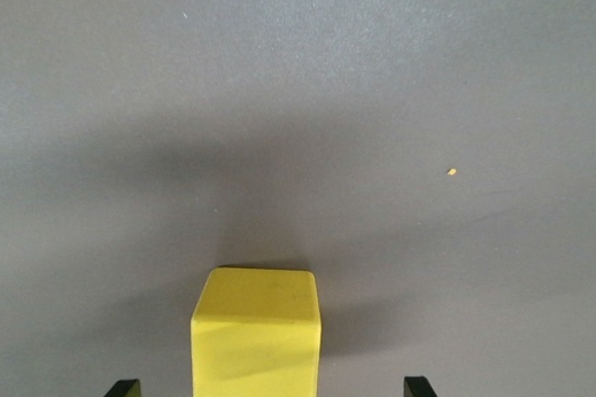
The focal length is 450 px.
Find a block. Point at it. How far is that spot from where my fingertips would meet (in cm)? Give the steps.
Where the fingertips would meet: pixel (273, 386), depth ≈ 16.4 cm
Block: pixel (255, 325), depth ≈ 17.5 cm
Ahead = object depth − fingertip depth = 17.5 − 16.4 = 1.1 cm
Right of the fingertips ≈ -0.8 cm
Down from the fingertips ≈ -2.0 cm
Straight-line distance = √(ahead² + right² + down²) = √(1.1² + (-0.8)² + (-2.0)²) = 2.4 cm
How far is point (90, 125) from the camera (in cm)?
19.3
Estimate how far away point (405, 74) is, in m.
0.191
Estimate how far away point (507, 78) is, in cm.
19.3
